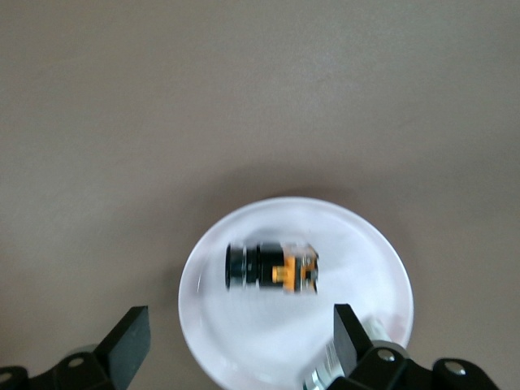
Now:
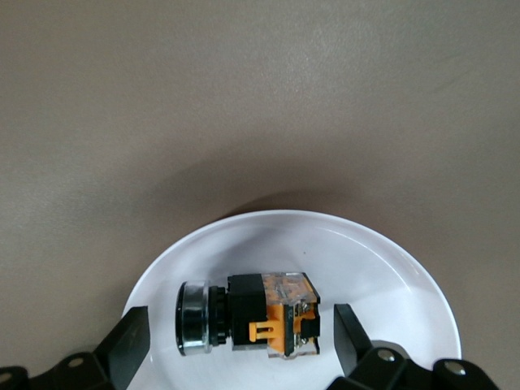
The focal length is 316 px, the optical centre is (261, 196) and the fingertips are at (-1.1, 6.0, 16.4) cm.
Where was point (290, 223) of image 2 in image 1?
[301, 207]
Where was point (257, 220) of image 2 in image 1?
[278, 205]
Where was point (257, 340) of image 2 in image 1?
[276, 281]
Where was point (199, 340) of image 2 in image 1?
[240, 279]
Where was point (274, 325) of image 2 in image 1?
[288, 271]
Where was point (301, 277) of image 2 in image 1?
[307, 245]
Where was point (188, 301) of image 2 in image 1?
[234, 255]
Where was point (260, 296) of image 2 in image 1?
[280, 253]
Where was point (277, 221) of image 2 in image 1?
[292, 206]
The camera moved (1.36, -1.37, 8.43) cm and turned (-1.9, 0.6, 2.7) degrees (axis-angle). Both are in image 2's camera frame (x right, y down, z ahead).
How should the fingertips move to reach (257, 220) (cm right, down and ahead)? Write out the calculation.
Same point in image 1: (278, 205)
Lens distortion: small
With the camera's turn undone = (278, 205) rotated by (1.9, -0.6, -2.7) degrees = (275, 194)
Shift in y = 194 - 220 = -26 px
Pixels from centre = 194 - 196 = -2 px
Depth = (focal length * move down - pixels from centre * move ahead) / shift = (316 * (-1.37) - (-2) * 8.43) / (-26) = (-432.92 - (-16.86)) / (-26) = -416.06 / (-26) = 16.0 cm
Right of the camera = (x - centre x) * depth / focal length = (257 - 261) * 16.0 / 316 = -0.2 cm
Down from the camera = (y - centre y) * depth / focal length = (220 - 196) * 16.0 / 316 = 1.2 cm
From the fingertips = (right, down, depth) - fingertips = (-0.2, 1.2, 16.0) - (-1.1, 6.0, 16.4) = (0.9, -4.8, -0.4) cm
Between the fingers? no
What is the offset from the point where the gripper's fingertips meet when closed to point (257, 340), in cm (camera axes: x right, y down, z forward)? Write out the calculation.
Same point in image 1: (276, 281)
Lens distortion: small
With the camera's turn undone = (276, 281) rotated by (1.9, -0.6, -2.7) degrees = (276, 269)
Shift in y = 269 - 340 = -71 px
Pixels from centre = 269 - 196 = 73 px
Depth = (focal length * move down - pixels from centre * move ahead) / shift = (316 * (-1.37) - 73 * 8.43) / (-71) = (-432.92 - 615.39) / (-71) = -1048.31 / (-71) = 14.8 cm
Right of the camera = (x - centre x) * depth / focal length = (257 - 261) * 14.8 / 316 = -0.2 cm
Down from the camera = (y - centre y) * depth / focal length = (340 - 196) * 14.8 / 316 = 6.7 cm
From the fingertips = (right, down, depth) - fingertips = (-0.2, 6.7, 14.8) - (-1.1, 6.0, 16.4) = (0.9, 0.7, -1.6) cm
Between the fingers? yes
